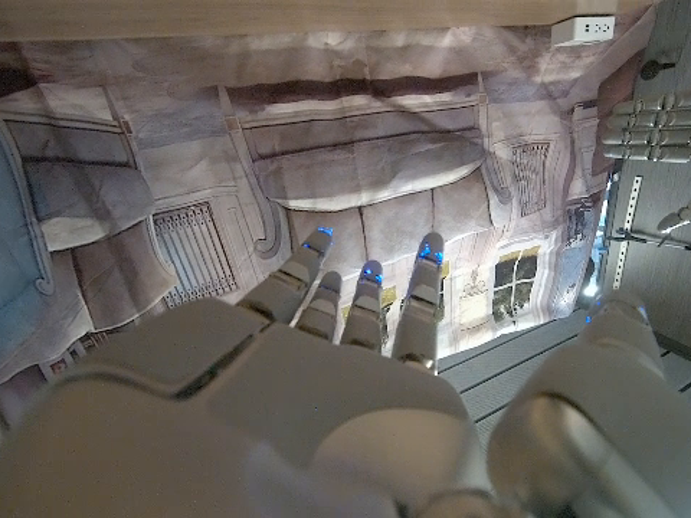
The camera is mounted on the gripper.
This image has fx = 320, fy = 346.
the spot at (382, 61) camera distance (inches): 26.8
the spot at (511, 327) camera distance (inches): 40.6
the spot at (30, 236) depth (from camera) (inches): 24.9
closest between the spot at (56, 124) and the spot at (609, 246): spot at (56, 124)
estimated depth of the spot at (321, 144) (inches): 25.6
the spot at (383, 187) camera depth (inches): 27.4
